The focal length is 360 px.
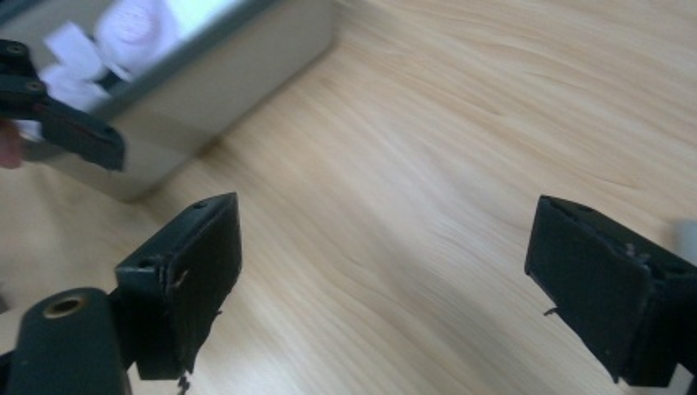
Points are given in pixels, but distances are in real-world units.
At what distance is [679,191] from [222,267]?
10.55 inches

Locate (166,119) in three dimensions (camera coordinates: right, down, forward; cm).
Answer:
(-12.8, -5.6, 25.3)

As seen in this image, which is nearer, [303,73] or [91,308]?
[91,308]

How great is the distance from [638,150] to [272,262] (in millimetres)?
255

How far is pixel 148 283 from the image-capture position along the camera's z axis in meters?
0.062

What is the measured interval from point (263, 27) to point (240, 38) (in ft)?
0.066

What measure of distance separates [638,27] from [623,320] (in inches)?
12.54

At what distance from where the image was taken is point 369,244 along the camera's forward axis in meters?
0.238

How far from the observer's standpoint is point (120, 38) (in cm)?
26.9

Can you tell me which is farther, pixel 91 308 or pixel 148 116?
pixel 148 116

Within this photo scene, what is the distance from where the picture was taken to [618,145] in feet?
0.778

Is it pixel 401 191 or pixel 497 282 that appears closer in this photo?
pixel 497 282

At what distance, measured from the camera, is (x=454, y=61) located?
0.298 m

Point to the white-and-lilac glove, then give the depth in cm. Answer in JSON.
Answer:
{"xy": [140, 25], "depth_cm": 27.0}

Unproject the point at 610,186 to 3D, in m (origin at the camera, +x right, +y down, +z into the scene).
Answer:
(0.168, -0.007, 0.226)

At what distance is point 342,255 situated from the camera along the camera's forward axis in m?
0.237

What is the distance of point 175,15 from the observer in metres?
0.273

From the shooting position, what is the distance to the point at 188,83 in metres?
0.246

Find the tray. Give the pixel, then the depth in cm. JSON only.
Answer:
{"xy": [222, 91], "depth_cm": 27.1}
